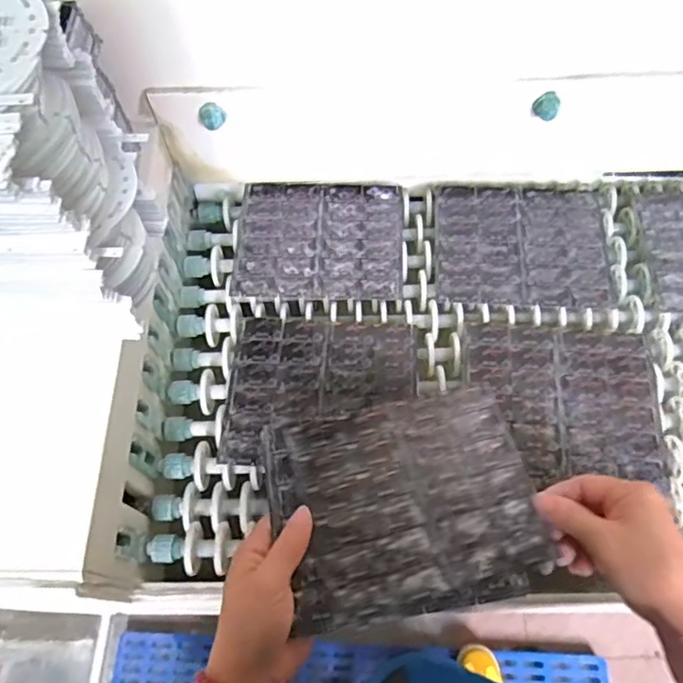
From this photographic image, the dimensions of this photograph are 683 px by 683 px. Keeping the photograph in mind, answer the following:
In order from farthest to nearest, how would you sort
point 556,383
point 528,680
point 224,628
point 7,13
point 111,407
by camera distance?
point 528,680 > point 556,383 > point 111,407 > point 224,628 > point 7,13

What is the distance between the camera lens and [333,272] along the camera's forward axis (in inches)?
23.54

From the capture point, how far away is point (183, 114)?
564 mm

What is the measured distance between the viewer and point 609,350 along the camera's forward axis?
0.556 m

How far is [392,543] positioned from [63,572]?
0.729ft

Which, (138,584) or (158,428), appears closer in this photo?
(138,584)

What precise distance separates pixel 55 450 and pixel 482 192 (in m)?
0.474

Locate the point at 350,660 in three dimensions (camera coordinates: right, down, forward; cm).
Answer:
(1.9, 68.5, 129.5)

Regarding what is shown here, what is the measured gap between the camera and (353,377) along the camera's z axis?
54.9 cm

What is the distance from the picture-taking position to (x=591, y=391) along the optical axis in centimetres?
53.6

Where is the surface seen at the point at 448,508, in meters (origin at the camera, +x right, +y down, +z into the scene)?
(0.079, 0.122, 0.442)

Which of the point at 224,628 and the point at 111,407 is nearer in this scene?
the point at 224,628

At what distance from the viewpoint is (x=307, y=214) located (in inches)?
24.91

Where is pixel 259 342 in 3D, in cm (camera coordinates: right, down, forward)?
(-7.7, 0.1, 56.6)

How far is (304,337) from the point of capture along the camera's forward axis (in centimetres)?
56.8

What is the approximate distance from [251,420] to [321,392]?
0.066 metres

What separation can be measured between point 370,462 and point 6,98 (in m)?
0.321

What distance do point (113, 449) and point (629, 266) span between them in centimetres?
51.7

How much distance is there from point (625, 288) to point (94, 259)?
0.479m

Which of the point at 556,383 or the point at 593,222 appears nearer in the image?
the point at 556,383

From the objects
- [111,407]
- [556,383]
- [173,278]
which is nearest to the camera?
[111,407]

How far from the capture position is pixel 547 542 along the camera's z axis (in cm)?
43.3

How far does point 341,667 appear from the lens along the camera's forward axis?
128.8cm
